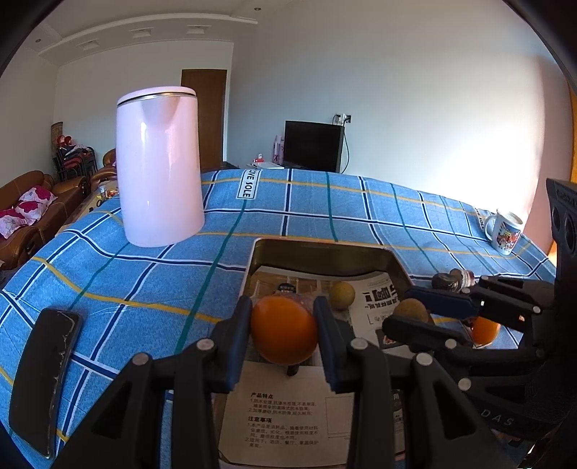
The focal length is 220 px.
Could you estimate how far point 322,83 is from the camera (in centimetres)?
160.8

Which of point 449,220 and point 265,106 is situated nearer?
point 449,220

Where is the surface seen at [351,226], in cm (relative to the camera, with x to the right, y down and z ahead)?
(12.1, -3.5, 36.9)

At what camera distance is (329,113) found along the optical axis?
1.673 meters

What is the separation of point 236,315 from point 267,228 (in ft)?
0.822

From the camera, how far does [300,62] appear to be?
5.662 feet

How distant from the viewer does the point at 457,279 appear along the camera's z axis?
21.8cm

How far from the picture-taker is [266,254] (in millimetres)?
236

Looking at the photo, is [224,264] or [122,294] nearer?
[122,294]

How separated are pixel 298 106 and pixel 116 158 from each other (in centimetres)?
228.1

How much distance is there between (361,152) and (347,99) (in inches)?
19.41

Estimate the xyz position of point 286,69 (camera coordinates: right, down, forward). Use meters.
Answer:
(0.046, -2.068, 1.957)

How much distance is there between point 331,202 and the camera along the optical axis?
1.328ft

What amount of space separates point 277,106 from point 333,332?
2821 mm

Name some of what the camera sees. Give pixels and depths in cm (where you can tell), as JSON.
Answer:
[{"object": "mug", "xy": [505, 231]}, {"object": "pink kettle", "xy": [159, 166], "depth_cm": 23.4}, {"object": "black phone", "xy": [43, 378]}, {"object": "pink tin tray", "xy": [317, 246], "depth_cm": 22.7}]

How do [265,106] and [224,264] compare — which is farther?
[265,106]

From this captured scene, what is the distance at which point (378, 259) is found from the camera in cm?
22.7

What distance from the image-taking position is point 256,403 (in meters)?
0.121
